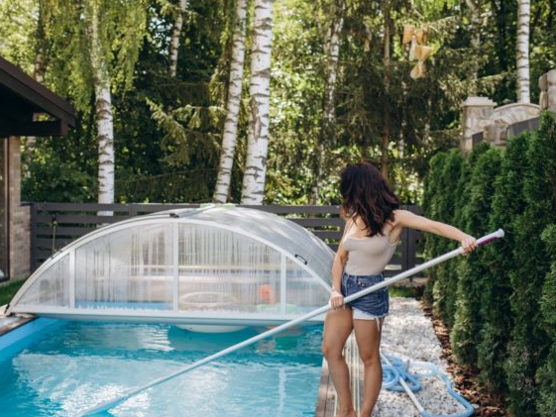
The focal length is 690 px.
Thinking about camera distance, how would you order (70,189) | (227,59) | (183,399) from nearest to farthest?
(183,399)
(70,189)
(227,59)

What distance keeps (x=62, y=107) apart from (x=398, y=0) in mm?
6308

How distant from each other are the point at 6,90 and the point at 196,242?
3634mm

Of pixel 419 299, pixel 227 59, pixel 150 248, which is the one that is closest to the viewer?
pixel 150 248

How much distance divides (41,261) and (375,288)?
810 cm

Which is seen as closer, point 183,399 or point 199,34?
point 183,399

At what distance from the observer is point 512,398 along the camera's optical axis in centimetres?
399

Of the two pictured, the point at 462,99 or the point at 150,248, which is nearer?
the point at 150,248

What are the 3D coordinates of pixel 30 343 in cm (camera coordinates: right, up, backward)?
(-242, -132, -667)

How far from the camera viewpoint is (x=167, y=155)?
13947 millimetres

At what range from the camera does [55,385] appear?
218 inches

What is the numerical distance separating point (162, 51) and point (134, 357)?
32.5ft

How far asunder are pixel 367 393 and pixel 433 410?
86 centimetres

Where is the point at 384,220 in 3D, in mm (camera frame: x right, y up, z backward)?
(575, -64, -3782)

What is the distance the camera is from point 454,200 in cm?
717

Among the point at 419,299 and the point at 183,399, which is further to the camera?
the point at 419,299

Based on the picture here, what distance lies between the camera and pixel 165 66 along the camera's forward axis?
47.3 ft

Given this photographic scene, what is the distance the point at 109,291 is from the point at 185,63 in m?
9.04

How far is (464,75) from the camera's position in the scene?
44.7 ft

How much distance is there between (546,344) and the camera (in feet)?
12.3

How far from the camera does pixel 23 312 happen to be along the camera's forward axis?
22.0 feet

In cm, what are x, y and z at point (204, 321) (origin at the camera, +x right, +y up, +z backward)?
(-72, -110, -674)

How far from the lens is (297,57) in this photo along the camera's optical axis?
1313cm
